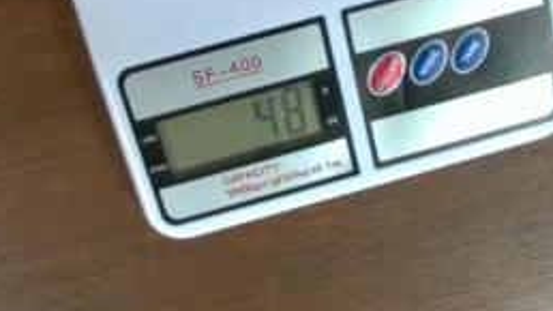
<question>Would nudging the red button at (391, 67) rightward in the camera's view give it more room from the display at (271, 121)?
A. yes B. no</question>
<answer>A</answer>
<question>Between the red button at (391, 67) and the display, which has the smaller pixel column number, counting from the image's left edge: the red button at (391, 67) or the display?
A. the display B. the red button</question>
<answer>A</answer>
